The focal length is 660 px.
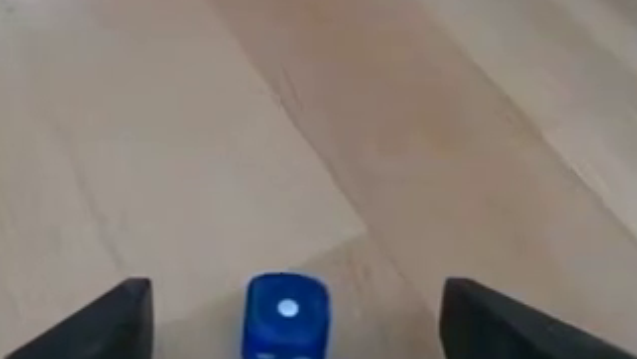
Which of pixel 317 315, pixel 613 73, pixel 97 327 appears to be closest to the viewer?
pixel 97 327

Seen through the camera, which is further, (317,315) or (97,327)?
(317,315)

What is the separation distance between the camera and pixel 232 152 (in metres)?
0.137

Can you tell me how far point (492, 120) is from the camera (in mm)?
151

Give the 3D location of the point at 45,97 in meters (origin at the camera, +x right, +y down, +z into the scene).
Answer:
(-0.061, -0.018, 0.140)

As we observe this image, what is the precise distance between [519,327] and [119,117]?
9.2 centimetres

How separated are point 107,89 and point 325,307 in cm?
7.3

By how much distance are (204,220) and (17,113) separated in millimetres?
49

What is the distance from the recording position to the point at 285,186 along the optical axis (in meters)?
0.134

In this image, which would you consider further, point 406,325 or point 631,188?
point 631,188

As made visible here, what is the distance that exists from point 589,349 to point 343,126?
2.98 inches

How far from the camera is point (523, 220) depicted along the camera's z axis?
0.448ft

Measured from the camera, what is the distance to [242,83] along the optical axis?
0.488 feet

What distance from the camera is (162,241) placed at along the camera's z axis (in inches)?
4.87

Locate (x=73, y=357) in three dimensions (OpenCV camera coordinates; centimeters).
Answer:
(-2.8, 2.0, 7.2)

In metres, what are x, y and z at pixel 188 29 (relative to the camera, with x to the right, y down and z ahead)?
(-0.032, -0.036, 0.156)

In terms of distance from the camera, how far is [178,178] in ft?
0.434

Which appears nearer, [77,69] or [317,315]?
[317,315]

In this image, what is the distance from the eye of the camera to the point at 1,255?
11.8 cm

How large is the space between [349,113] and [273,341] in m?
0.060

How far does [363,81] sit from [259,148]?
0.101ft

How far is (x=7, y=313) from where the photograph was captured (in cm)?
11.2

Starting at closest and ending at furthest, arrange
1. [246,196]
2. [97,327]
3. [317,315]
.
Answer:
[97,327]
[317,315]
[246,196]
